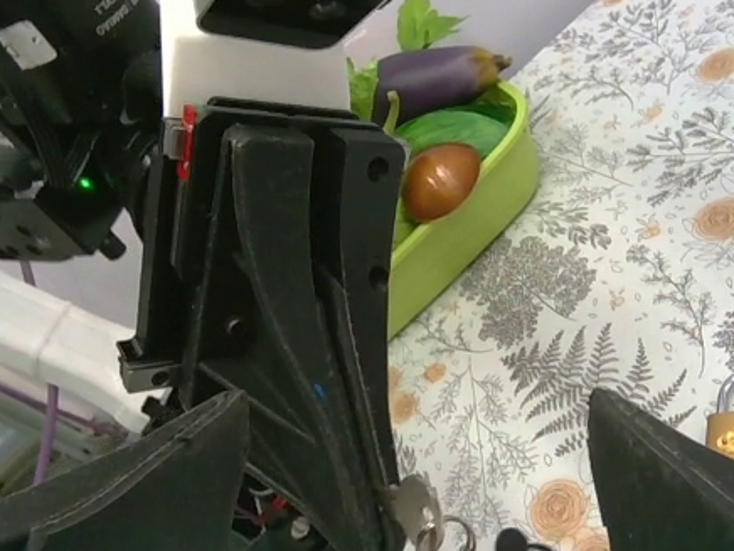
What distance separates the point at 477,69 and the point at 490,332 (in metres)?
0.236

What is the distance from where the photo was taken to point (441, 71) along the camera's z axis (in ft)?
1.964

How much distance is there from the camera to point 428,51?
616 mm

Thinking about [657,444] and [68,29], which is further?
[68,29]

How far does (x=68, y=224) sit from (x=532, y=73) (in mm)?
598

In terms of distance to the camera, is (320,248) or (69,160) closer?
(320,248)

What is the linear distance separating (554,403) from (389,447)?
0.965 feet

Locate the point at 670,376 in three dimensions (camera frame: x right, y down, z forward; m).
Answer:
(0.194, 0.064, 0.404)

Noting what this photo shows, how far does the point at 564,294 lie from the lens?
1.663 ft

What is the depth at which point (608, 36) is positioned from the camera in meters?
0.699

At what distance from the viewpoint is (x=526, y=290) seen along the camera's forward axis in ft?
1.763

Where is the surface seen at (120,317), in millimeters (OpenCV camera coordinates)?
(-292, 51, 812)

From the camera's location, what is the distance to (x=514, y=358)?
0.500 meters

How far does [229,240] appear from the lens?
0.625 ft

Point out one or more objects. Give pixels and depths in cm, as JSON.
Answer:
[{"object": "eggplant", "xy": [438, 76], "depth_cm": 59.9}, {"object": "small silver key", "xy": [416, 508], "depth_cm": 16.9}]

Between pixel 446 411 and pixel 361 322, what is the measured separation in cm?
33.4

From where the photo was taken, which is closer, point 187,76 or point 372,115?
point 187,76

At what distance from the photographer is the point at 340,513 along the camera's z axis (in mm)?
181
